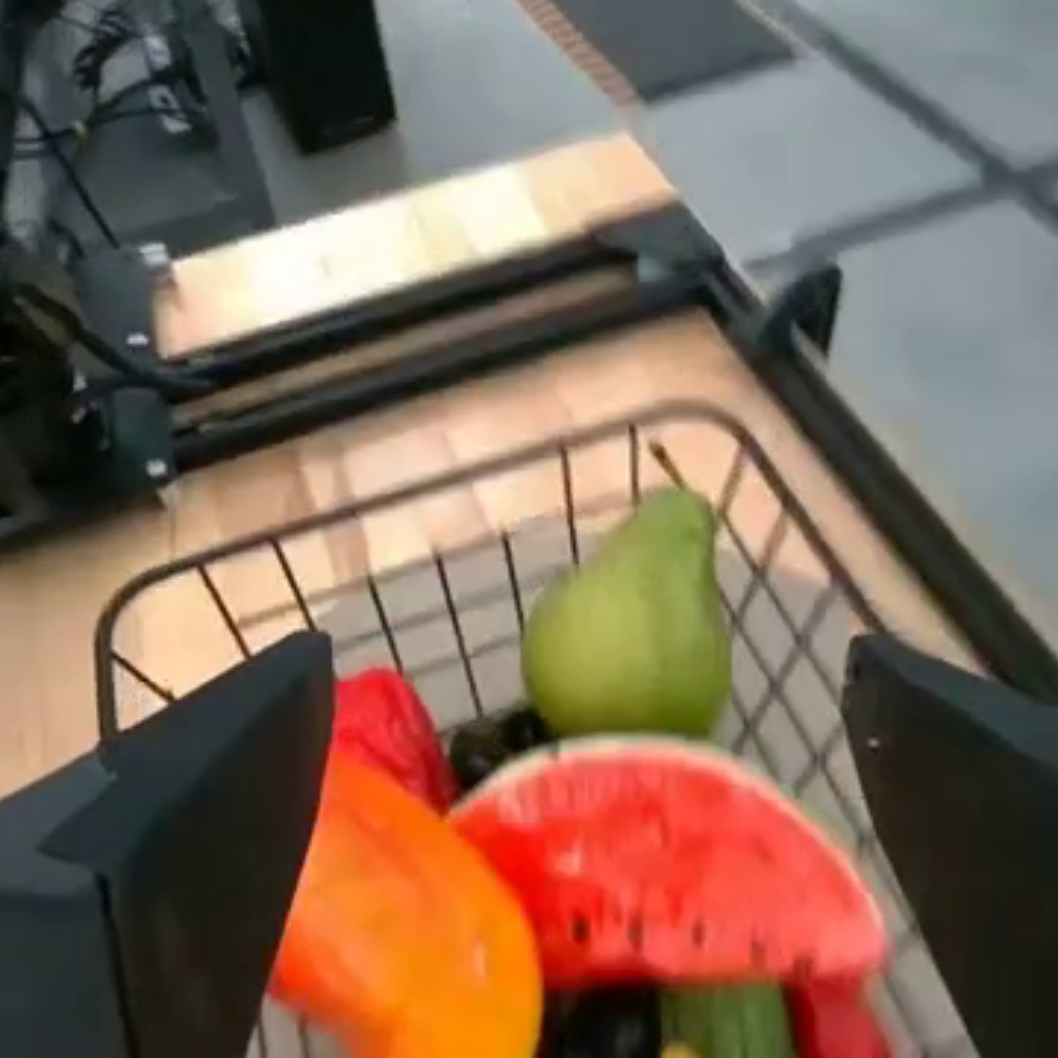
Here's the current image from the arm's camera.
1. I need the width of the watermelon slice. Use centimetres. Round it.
6 centimeters.
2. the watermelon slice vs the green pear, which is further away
The green pear.
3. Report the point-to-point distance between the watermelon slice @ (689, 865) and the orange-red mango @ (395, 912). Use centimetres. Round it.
8 centimeters.
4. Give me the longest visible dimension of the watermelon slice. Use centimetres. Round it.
10 centimeters.
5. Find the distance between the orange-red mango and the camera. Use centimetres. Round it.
24 centimeters.
